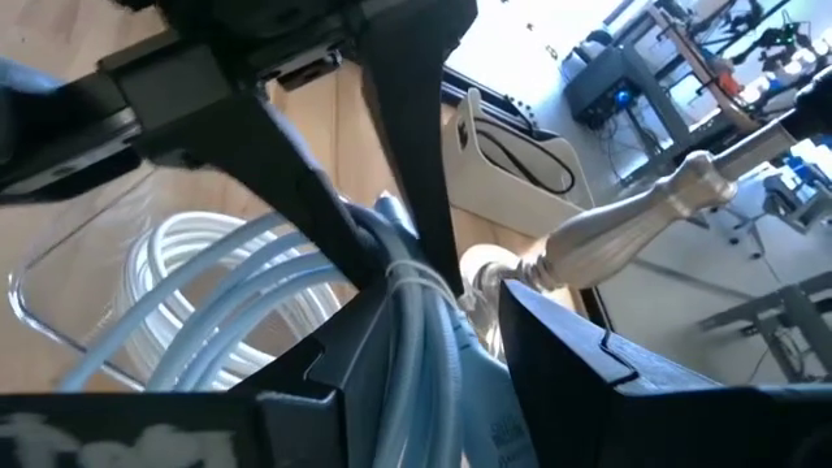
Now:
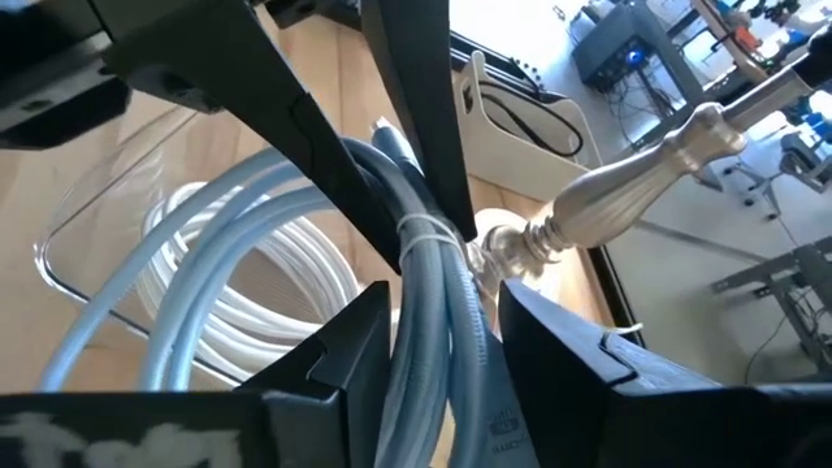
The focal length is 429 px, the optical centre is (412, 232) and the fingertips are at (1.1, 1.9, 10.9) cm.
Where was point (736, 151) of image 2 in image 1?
[726, 200]
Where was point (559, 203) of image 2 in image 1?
[552, 243]
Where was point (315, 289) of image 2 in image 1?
[301, 323]
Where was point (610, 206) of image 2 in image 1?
[602, 248]
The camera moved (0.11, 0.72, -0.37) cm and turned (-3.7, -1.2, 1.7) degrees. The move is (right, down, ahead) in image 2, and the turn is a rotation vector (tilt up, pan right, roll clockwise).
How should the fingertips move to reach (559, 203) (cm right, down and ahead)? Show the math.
Match in image 1: (552, 243)
Lens distortion: small
With the camera's turn undone = (552, 243) rotated by (3.7, 1.2, -1.7) degrees = (562, 211)
Disparity in y = 211 - 203 = 8 px, too small to triangulate
Depth by eye ≈ 35.1 cm
Right of the camera = (x - centre x) · depth / focal length = (559 - 412) · 35.1 / 429 = 12.0 cm
Down from the camera = (y - centre y) · depth / focal length = (203 - 232) · 35.1 / 429 = -2.4 cm
Offset = (right, down, depth) - fingertips = (12.0, -2.4, 35.1) - (1.1, 1.9, 10.9) = (10.9, -4.3, 24.2) cm
Would closing now pinch that exact spot? no
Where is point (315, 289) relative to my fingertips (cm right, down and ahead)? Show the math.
Match in image 1: (301, 323)
Lens distortion: small, but there's too little parallax to triangulate reliably
Depth by eye ≈ 30.8 cm
Right of the camera = (x - centre x) · depth / focal length = (315 - 412) · 30.8 / 429 = -7.0 cm
Down from the camera = (y - centre y) · depth / focal length = (289 - 232) · 30.8 / 429 = 4.1 cm
Offset = (right, down, depth) - fingertips = (-7.0, 4.1, 30.8) - (1.1, 1.9, 10.9) = (-8.1, 2.2, 19.9) cm
Would closing now pinch that exact spot? no
